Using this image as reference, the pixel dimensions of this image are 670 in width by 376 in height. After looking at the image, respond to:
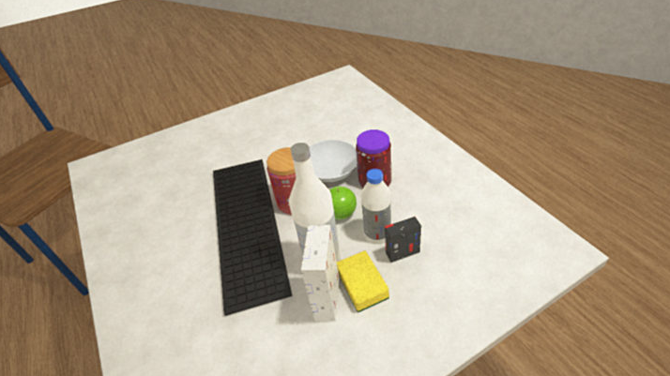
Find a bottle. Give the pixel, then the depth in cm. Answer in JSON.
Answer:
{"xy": [375, 207], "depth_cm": 82.2}

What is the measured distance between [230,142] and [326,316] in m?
0.647

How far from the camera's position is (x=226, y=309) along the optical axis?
0.812m

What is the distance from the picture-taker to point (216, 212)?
100.5 cm

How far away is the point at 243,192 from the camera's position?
1.039 meters

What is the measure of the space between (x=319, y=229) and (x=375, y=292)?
0.166m

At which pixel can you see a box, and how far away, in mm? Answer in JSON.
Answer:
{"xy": [403, 239], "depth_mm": 822}

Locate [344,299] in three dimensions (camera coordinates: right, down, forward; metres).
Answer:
(0.020, 0.216, 0.814)

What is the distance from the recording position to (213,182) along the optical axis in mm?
1105

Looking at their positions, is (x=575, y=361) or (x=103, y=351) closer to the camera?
(x=103, y=351)

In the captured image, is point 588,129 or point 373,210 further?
point 588,129

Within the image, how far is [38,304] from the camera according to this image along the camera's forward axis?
70.52 inches

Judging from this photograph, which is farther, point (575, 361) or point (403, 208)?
point (575, 361)

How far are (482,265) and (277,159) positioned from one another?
19.09 inches

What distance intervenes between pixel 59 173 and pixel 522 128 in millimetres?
2188

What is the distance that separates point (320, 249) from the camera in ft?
2.295

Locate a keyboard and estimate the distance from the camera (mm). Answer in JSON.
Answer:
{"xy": [248, 239], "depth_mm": 933}

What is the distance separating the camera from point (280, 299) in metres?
0.826

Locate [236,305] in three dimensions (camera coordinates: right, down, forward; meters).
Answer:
(-0.187, 0.223, 0.817)

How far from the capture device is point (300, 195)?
72.2cm

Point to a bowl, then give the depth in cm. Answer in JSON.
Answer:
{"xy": [333, 159], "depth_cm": 111.5}
